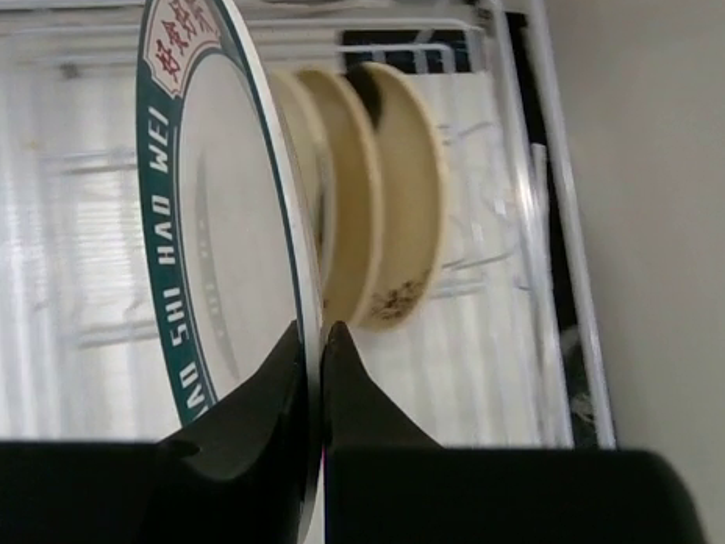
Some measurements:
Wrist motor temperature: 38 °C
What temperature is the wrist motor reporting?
The wrist motor is reporting 38 °C.
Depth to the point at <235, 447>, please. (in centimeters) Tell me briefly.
Around 7 centimetres.
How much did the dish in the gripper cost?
I can't tell from a photo.
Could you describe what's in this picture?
A black gripper is holding a white plate with a green rim and red Chinese characters over a wire dish rack, where some cream-coloured dishes stand on edge.
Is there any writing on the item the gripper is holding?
Yes, there is.
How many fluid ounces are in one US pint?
16 US fluid ounces.
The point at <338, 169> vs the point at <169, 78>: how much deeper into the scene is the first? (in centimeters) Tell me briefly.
Around 9 centimetres deeper.
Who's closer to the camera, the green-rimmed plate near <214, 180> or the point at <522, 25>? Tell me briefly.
The green-rimmed plate near <214, 180> sits closer.
